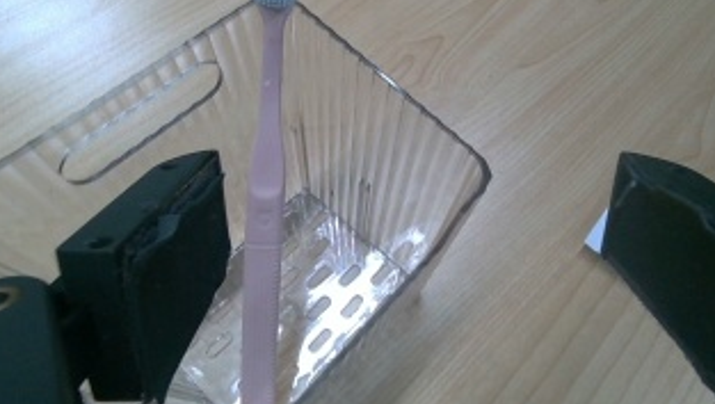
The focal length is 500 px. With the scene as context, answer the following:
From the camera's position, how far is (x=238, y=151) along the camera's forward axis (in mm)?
192

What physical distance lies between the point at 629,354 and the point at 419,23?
0.725 ft

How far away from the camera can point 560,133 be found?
0.894 ft

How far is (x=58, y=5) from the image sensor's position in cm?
31.1

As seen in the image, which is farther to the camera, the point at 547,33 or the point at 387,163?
the point at 547,33

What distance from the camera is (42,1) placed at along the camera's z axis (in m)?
0.312

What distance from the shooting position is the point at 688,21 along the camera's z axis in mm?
317

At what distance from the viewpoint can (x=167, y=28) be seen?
1.001 feet

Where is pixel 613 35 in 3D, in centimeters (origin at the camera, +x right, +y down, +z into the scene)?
(16.6, -10.8, 30.9)

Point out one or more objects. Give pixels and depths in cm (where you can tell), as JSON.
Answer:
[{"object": "toothbrush", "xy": [266, 188], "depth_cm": 16.3}, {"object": "clear holder", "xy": [382, 176]}]

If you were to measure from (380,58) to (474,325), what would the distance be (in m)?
0.165

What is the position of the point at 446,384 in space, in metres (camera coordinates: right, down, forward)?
(0.038, 0.078, 0.212)

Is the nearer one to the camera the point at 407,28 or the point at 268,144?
the point at 268,144

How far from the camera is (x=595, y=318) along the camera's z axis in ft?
0.737

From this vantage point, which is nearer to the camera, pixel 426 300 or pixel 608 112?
pixel 426 300

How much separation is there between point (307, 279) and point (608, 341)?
0.460 feet

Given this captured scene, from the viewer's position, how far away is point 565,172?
260mm

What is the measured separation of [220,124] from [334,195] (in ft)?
0.236
